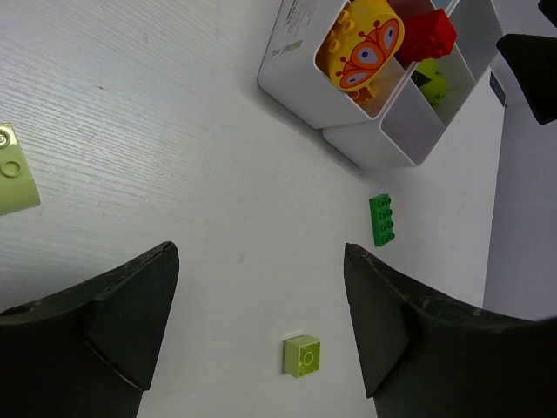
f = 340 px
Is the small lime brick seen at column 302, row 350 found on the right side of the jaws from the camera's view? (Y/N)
Y
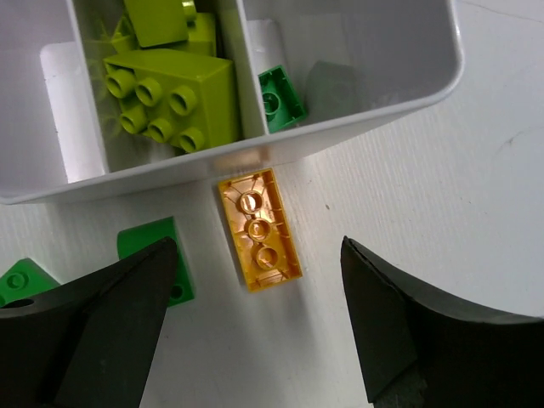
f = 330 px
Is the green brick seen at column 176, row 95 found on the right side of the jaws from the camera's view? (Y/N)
N
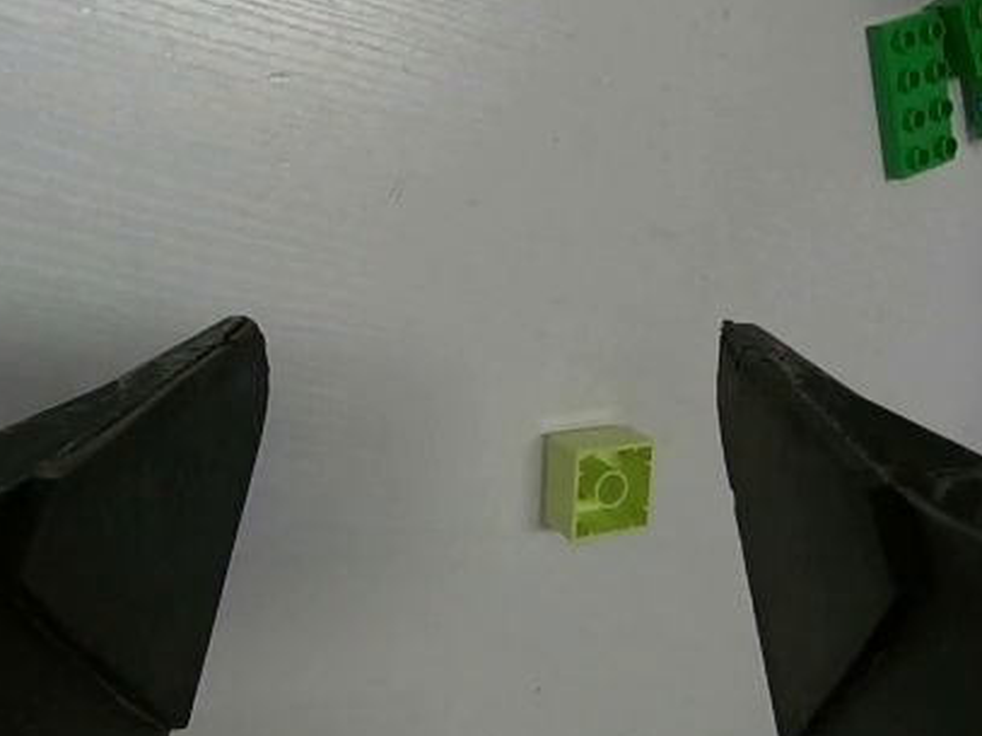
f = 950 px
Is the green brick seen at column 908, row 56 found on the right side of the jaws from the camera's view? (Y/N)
Y
